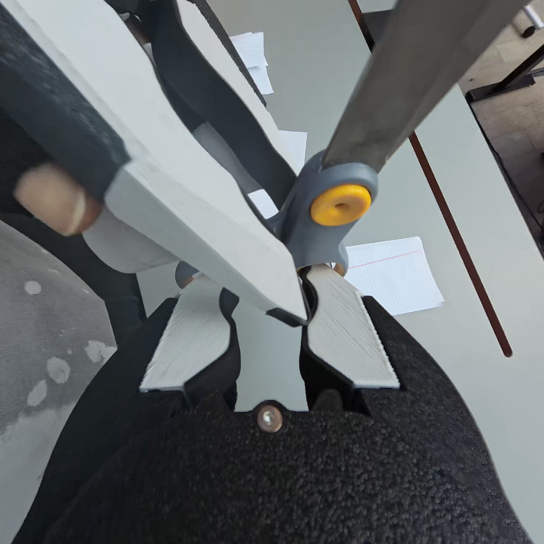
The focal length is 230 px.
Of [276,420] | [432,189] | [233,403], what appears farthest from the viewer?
[432,189]

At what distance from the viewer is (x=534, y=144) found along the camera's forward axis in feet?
5.012

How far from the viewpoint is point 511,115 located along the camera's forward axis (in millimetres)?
1544

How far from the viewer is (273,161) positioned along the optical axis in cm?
9.2

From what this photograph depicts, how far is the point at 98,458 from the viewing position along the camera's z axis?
0.159 feet

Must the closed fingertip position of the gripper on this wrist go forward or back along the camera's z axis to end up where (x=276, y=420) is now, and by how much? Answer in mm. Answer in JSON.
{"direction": "back", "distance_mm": 100}

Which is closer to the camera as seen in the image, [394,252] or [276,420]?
[276,420]

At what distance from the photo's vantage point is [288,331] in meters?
0.384

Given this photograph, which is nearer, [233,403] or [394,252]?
[233,403]

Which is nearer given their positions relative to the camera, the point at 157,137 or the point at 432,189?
the point at 157,137

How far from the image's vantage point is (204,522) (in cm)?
3.8

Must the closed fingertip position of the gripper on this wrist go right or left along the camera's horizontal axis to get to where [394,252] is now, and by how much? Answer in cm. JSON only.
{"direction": "right", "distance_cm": 23.2}

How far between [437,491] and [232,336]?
5.9cm

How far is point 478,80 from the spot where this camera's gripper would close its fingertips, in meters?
2.379

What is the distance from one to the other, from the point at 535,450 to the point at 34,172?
0.726m

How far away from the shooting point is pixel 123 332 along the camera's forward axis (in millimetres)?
340

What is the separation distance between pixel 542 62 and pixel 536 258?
7.948ft

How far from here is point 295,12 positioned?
50.1 centimetres

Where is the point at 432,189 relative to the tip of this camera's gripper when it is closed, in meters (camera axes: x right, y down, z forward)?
(0.328, -0.153, 0.312)

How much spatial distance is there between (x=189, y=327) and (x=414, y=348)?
0.075 metres

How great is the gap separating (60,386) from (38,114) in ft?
0.918

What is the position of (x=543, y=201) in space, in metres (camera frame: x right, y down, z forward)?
(1.724, -0.448, 1.452)

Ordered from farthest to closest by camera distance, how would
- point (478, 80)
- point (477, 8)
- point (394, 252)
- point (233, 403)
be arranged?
1. point (478, 80)
2. point (394, 252)
3. point (233, 403)
4. point (477, 8)

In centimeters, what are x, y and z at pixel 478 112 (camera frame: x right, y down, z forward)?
(137.3, -105.6, 151.5)

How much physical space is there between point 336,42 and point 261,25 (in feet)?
0.544

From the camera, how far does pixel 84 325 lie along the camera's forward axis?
262 millimetres

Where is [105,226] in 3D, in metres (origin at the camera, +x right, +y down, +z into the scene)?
(-0.050, -0.014, 0.068)
